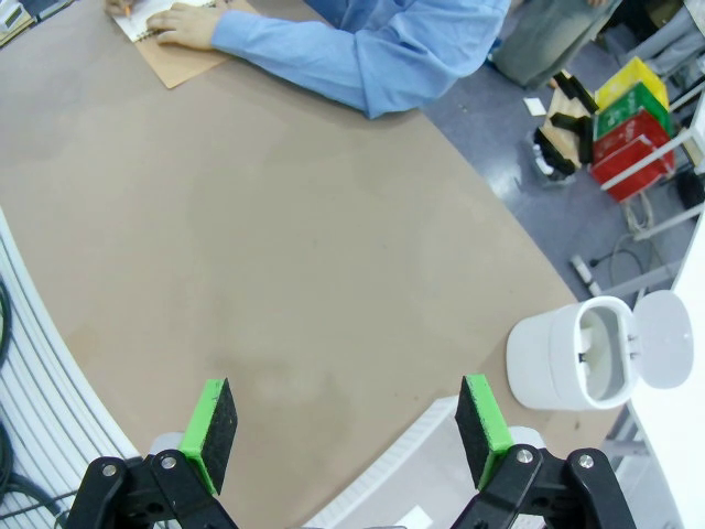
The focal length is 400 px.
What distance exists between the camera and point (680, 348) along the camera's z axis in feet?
1.144

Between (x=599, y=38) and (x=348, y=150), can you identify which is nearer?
(x=348, y=150)

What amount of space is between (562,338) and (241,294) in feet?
1.212

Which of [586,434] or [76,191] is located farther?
[586,434]

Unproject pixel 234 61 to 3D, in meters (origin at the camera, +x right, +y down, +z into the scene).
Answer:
(-0.180, -0.322, 0.533)

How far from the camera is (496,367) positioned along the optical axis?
0.502m

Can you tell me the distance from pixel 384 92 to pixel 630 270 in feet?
6.482

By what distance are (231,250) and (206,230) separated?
0.134 feet

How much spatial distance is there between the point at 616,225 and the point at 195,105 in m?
2.176

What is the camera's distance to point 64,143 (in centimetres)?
43.9

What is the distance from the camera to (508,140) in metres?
1.805

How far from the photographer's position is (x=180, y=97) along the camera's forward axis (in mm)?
497

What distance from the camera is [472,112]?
5.887ft

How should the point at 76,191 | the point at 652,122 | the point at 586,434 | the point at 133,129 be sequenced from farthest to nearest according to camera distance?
the point at 652,122 → the point at 586,434 → the point at 133,129 → the point at 76,191

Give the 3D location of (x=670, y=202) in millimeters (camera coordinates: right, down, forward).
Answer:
(2203, -489, 2122)

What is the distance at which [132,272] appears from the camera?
0.425 metres

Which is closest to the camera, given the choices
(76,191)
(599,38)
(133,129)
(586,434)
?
(76,191)

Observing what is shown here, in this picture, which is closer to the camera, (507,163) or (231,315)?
(231,315)

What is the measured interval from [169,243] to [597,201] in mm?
2145

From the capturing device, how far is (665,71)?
205.1 centimetres

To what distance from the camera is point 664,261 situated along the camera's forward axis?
75.95 inches

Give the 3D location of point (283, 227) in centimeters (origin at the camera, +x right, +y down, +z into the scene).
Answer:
(-8.4, -5.5, 48.4)

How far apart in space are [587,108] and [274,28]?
2308 millimetres
